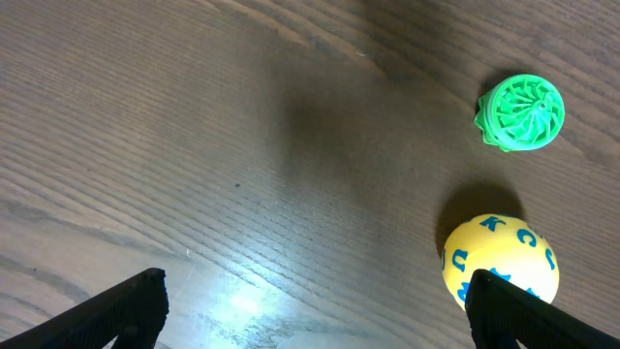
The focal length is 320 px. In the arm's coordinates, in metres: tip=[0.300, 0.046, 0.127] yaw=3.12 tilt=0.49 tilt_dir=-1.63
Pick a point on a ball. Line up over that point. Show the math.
Ball: at (494, 243)
Spot straight below the gripper: (307, 227)
Offset right in the picture ≈ 0.107 m
Offset up in the picture ≈ -0.002 m
Picture right, in the arm's axes = (cos(yaw), sin(yaw)) = (cos(3.12), sin(3.12)) = (-1.000, 0.022)
Picture up, in the arm's axes = (-sin(yaw), cos(yaw)) = (-0.022, -1.000)
Move = offset right × picture right + offset up × picture up = 0.107 × (-1.000, 0.022) + (-0.002) × (-0.022, -1.000) = (-0.107, 0.004) m
Goal = tip + move = (0.300, 0.046) + (-0.107, 0.004) = (0.193, 0.050) m
Distance to move = √((-0.107)² + 0.004²) = 0.107 m
Lined up already (within 0.02 m)? 0.107 ≥ 0.02, so no
